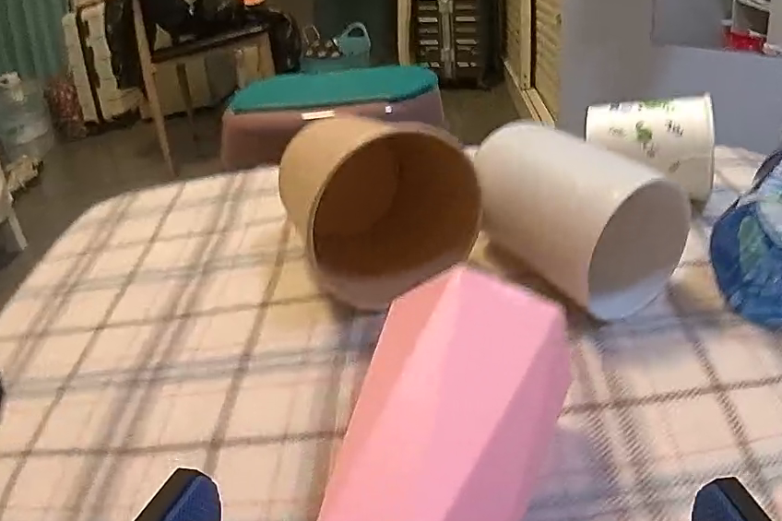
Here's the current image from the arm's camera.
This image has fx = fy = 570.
Q1. Give an estimate of the overall length of the white cup at 585,215.
A: 3.9 cm
B: 6.7 cm
C: 11.5 cm
A1. C: 11.5 cm

Q2. How far from the camera would you say the plaid cloth at 174,331 is?
A: 26.7 cm
B: 40.7 cm
A2. A: 26.7 cm

Q3. closest to cam between the pink hexagonal cup at 467,382 and the white cup at 585,215?
A: the pink hexagonal cup
B: the white cup
A3. A: the pink hexagonal cup

Q4. Let's figure out how wide the white cup at 585,215 is.
A: 9.6 cm
B: 4.3 cm
C: 6.4 cm
A4. C: 6.4 cm

